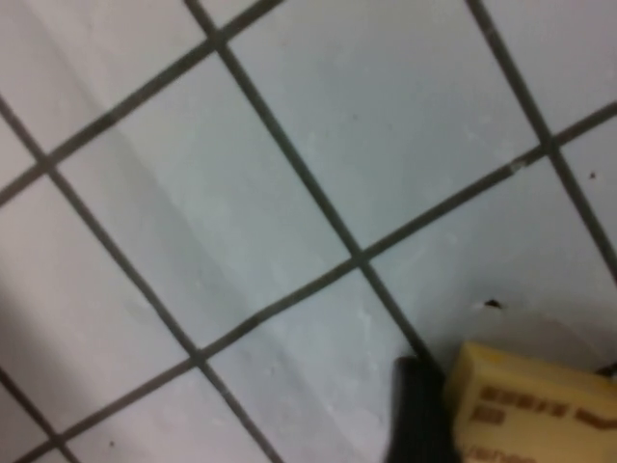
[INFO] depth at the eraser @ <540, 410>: 11.5 cm
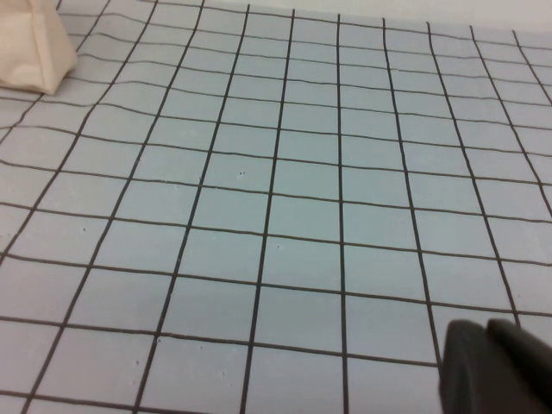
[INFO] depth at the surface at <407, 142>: 42.8 cm
